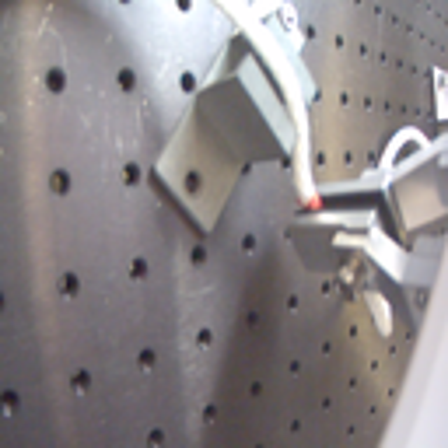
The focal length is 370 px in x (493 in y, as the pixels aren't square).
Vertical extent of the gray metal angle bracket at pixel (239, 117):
29 mm
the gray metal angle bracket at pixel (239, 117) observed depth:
126 mm
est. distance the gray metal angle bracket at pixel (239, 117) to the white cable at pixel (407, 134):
151 mm
